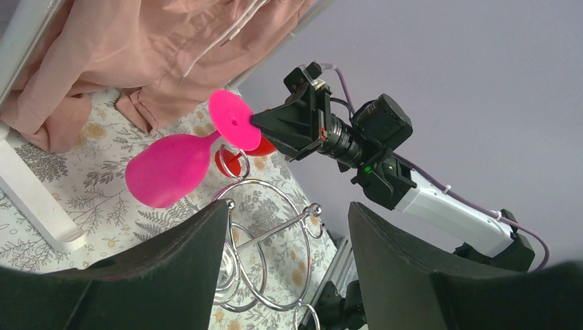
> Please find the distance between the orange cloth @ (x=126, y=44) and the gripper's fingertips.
Around 0.29m.
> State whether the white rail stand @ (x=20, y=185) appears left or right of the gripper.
Left.
